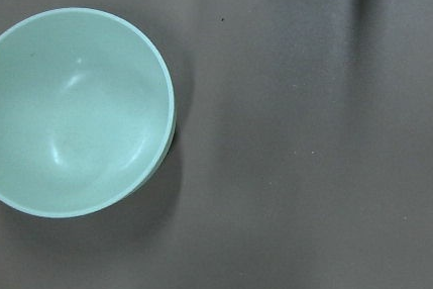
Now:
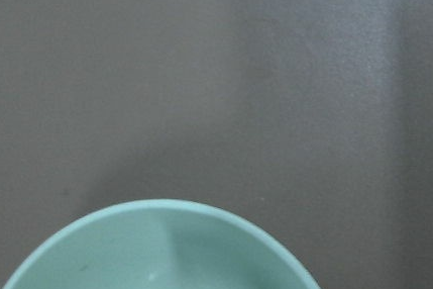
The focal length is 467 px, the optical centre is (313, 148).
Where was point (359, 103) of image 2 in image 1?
out of view
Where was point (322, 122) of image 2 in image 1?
out of view
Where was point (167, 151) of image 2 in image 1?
out of view
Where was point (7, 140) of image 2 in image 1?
out of view
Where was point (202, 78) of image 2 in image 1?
out of view
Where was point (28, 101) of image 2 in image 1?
out of view
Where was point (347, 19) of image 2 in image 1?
out of view
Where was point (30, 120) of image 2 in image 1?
out of view
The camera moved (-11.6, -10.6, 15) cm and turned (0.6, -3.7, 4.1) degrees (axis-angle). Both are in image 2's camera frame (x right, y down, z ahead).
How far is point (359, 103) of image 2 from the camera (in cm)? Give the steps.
In image 1: out of view, so can't triangulate
Depth by eye ≈ 23.0 cm
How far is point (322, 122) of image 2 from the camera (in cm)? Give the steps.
In image 1: out of view, so can't triangulate
Depth by eye ≈ 22.9 cm
